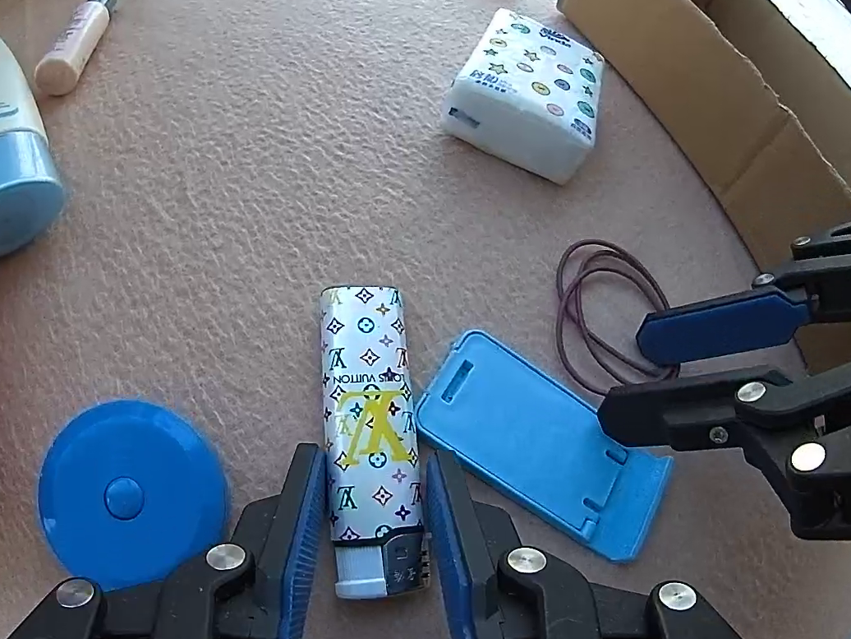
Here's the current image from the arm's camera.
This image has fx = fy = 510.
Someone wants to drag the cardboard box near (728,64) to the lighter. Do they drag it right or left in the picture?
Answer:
left
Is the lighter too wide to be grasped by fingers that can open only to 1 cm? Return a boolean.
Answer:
true
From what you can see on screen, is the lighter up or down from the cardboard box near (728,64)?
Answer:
down
